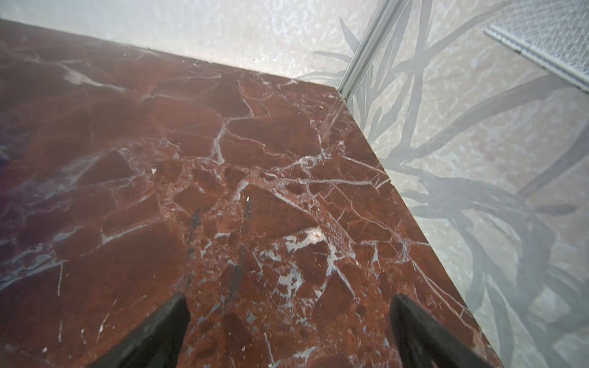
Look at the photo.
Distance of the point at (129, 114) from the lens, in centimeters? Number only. 25.2
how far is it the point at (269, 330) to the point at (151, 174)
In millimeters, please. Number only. 185
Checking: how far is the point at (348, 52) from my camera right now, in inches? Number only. 18.3
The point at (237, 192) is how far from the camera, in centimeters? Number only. 23.8
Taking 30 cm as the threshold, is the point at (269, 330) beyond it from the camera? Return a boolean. false
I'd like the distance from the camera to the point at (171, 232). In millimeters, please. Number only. 191
